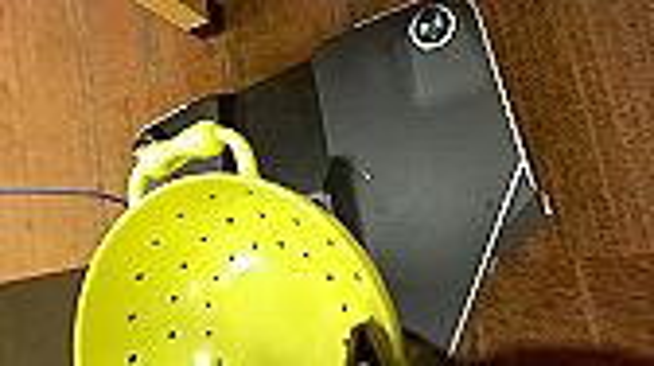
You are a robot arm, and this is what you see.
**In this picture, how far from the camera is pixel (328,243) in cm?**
13.9 cm

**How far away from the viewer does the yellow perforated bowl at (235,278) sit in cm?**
15.5 cm

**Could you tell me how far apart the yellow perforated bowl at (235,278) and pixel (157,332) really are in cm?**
3.7 cm

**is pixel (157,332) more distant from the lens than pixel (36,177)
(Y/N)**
N

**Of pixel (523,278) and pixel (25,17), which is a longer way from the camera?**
pixel (25,17)

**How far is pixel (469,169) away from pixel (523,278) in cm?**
36.9 cm

